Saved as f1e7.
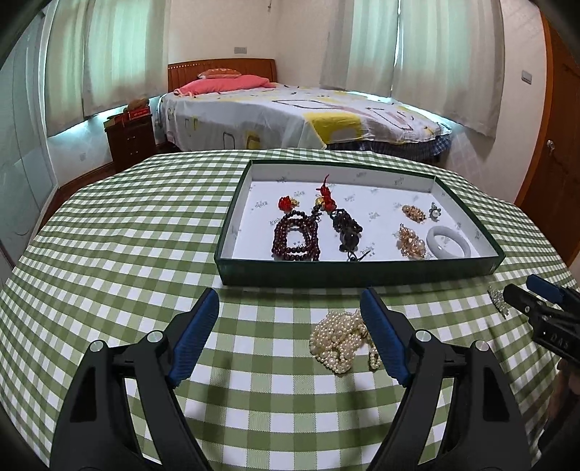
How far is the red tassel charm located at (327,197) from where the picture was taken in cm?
28.7
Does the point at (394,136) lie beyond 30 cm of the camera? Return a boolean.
True
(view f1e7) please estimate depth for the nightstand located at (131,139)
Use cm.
146.2
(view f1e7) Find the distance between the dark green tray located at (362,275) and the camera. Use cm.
17.9
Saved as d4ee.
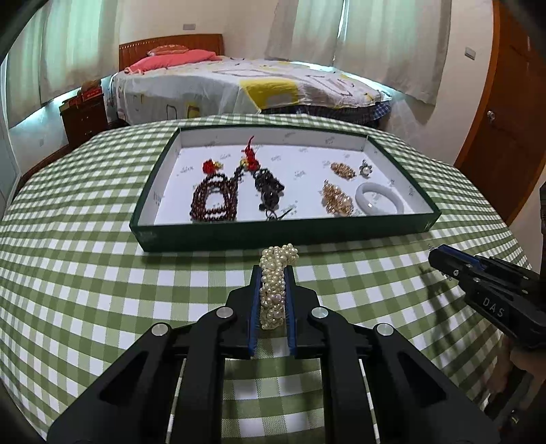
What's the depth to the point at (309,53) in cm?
140.3
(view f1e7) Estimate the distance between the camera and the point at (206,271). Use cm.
20.0
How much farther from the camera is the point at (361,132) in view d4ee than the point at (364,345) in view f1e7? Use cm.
36.3
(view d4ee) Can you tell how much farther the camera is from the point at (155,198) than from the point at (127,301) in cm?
6.5
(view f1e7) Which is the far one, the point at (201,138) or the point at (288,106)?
point at (201,138)
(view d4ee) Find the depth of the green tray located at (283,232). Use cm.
16.9
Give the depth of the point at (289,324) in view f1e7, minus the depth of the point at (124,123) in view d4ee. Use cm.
-141.4
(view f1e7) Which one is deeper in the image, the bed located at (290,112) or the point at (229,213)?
bed located at (290,112)
